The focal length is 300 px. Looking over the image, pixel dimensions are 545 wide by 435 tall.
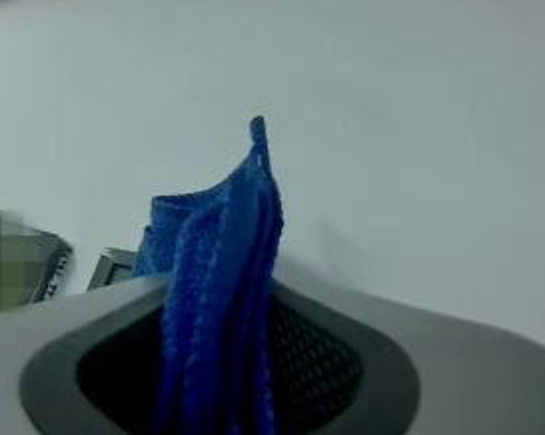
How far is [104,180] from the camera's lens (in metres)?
0.18

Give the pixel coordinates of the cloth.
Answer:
(218, 280)

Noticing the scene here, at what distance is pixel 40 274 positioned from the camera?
0.451ft

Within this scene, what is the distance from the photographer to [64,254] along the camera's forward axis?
153mm

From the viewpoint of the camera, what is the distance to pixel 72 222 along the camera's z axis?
164 millimetres

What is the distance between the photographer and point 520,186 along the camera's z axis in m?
0.14

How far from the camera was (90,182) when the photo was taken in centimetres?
17.9

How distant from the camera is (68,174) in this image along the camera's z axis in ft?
0.61
